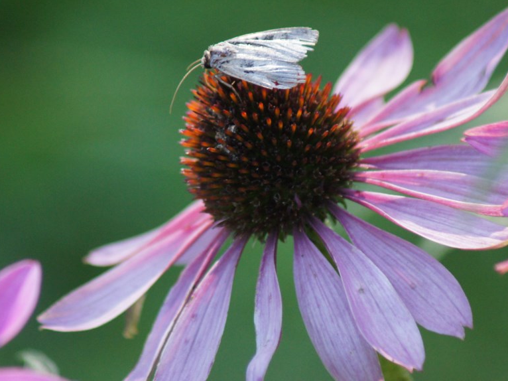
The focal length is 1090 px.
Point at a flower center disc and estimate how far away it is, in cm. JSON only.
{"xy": [267, 153], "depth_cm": 20.5}
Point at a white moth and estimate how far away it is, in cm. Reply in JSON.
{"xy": [261, 56], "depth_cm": 19.4}
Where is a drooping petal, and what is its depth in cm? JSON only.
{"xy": [461, 162], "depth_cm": 19.2}
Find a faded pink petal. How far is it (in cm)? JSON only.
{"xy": [438, 221], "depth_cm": 18.1}
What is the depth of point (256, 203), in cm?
20.2
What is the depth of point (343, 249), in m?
0.19
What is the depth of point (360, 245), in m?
0.19
